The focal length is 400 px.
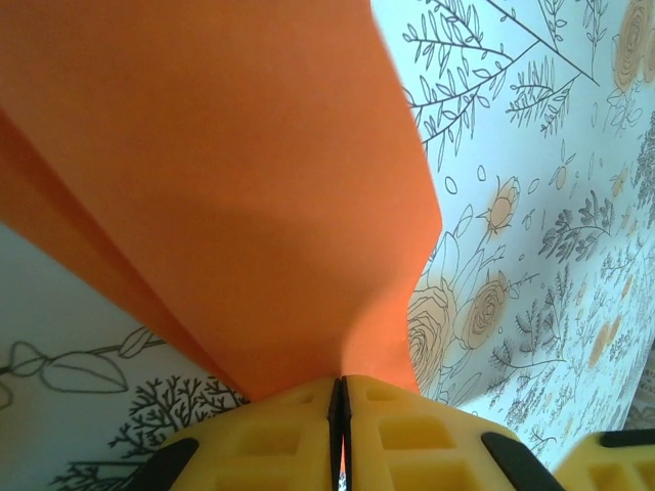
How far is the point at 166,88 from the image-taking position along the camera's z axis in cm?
5.1

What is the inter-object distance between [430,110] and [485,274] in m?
0.065

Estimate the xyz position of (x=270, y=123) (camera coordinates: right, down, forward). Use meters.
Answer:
(-0.009, -0.019, 0.062)

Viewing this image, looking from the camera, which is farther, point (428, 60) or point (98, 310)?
point (428, 60)

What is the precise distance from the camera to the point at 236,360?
0.071 metres

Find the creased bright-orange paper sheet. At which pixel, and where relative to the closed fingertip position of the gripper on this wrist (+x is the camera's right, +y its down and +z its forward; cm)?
[225, 184], offset (-1.8, -4.4, -3.3)

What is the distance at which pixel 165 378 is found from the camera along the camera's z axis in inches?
2.54

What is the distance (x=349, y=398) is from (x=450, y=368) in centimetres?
7.1

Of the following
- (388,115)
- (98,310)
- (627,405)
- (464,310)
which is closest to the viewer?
(98,310)

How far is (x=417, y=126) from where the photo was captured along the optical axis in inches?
3.56

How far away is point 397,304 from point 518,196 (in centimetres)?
6.7

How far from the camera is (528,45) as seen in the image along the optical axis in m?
0.115

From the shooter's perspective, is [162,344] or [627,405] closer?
[162,344]

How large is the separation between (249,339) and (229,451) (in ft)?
0.060

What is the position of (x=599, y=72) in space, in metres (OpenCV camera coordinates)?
(0.107, -0.069, 0.157)

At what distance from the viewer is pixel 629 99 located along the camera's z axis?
19.3 centimetres

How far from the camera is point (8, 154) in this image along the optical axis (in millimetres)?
43

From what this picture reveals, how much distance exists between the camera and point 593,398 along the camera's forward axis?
0.342 m
